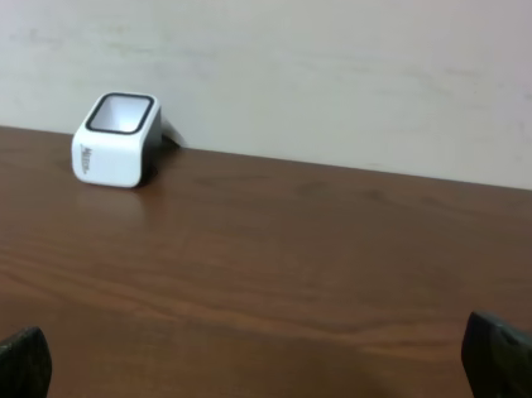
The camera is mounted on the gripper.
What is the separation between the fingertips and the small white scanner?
431 mm
